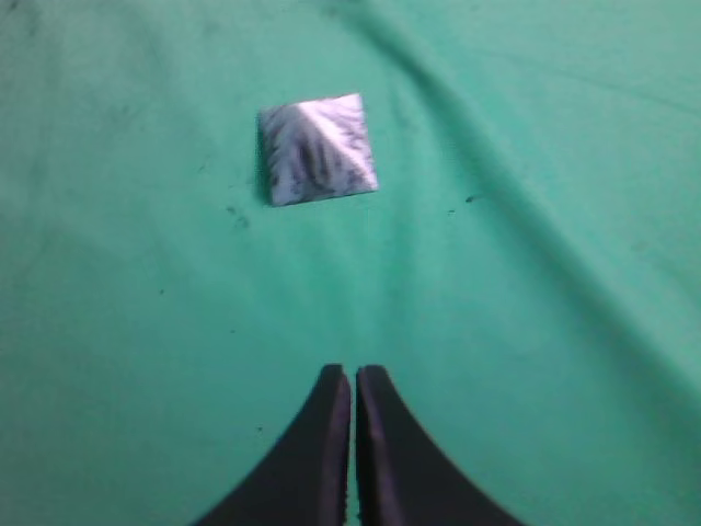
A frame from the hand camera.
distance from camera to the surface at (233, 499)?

69 mm

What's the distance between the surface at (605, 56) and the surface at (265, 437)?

288 mm

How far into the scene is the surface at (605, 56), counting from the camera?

317 mm

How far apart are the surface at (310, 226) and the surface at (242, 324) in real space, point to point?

67 mm

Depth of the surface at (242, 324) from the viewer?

298 mm

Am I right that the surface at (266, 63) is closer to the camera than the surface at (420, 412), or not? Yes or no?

No

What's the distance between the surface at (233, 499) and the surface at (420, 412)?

226 mm

